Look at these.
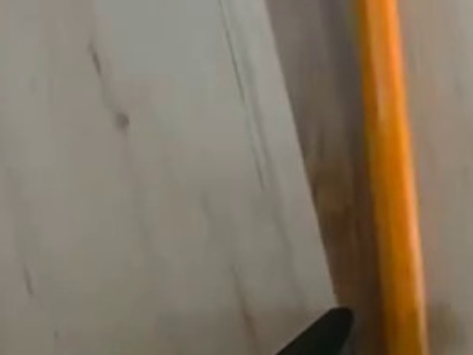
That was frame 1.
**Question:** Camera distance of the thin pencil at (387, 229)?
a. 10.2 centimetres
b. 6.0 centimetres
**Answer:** a. 10.2 centimetres

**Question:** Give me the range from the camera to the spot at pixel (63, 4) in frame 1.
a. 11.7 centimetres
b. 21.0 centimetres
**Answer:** a. 11.7 centimetres

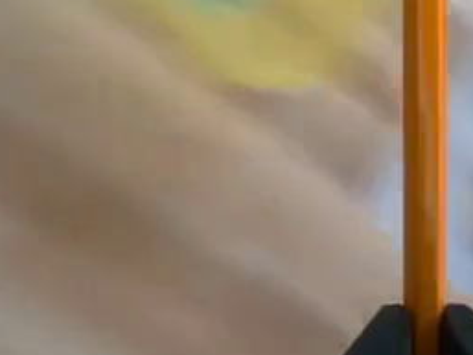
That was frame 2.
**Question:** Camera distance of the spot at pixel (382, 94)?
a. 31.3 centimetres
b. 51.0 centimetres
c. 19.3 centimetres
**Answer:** a. 31.3 centimetres

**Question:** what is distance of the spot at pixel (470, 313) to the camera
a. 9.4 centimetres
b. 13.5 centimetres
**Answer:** a. 9.4 centimetres

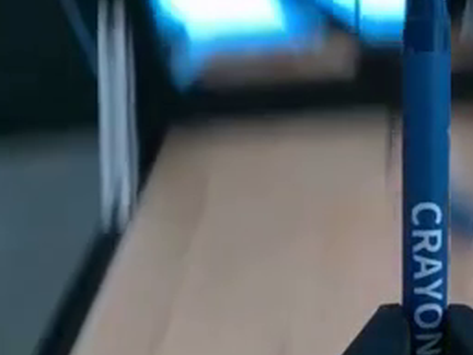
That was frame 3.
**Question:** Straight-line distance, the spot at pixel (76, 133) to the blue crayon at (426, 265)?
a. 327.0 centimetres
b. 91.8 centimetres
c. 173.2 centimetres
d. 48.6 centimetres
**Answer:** d. 48.6 centimetres

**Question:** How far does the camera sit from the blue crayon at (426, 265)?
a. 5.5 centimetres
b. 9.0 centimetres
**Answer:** b. 9.0 centimetres

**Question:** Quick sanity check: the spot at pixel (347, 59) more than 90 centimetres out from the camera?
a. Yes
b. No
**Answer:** b. No

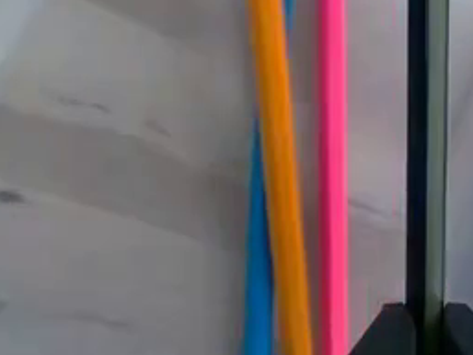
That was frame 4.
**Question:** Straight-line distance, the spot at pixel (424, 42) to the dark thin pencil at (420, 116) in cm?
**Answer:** 1.2 centimetres

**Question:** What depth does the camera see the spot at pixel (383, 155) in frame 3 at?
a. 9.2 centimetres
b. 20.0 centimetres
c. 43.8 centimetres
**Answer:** c. 43.8 centimetres

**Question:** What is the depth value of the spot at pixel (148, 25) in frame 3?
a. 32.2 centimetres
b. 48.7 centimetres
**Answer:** b. 48.7 centimetres

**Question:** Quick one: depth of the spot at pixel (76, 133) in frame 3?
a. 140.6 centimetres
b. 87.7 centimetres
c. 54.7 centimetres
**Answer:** c. 54.7 centimetres

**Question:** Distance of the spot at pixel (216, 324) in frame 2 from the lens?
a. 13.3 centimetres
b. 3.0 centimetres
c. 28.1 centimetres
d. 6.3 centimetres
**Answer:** c. 28.1 centimetres

